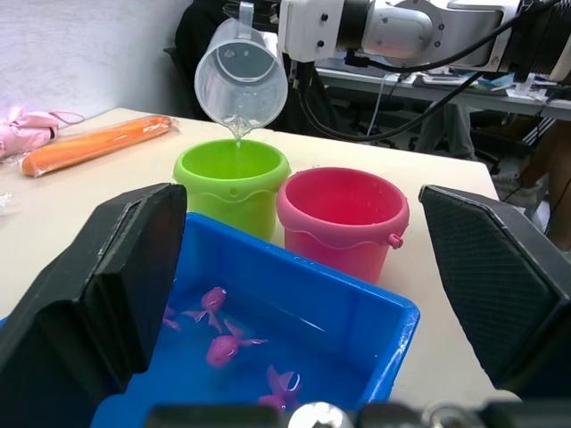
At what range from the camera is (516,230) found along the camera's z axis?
66 millimetres

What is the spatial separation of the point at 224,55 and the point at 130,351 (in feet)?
1.077

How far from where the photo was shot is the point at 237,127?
376 mm

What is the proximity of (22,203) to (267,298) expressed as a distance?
371 millimetres

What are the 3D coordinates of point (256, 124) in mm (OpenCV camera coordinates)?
(-30, -93, 371)

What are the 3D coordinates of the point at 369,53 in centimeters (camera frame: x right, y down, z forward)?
(7.5, -14.0, 30.8)

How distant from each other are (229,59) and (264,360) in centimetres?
27.3

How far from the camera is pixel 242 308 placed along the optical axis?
0.275m

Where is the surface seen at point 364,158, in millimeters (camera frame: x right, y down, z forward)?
(137, -94, 604)

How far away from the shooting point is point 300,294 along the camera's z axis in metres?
0.240

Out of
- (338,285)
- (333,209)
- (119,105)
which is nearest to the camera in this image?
(338,285)

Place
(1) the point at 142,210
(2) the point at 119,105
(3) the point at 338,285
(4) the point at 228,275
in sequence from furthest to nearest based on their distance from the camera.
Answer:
1. (2) the point at 119,105
2. (4) the point at 228,275
3. (3) the point at 338,285
4. (1) the point at 142,210

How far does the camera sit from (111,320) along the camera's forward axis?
0.061m

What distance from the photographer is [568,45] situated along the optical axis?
262mm

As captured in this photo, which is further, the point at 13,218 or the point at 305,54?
the point at 13,218

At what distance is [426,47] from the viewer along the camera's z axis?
0.962ft

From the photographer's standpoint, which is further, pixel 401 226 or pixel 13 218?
pixel 13 218

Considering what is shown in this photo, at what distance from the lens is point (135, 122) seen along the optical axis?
637 mm

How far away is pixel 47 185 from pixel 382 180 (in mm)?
450

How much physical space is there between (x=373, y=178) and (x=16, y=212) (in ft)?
1.366

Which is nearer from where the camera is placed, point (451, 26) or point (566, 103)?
point (451, 26)

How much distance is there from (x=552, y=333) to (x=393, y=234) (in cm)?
20.7

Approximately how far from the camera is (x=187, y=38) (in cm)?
88.4
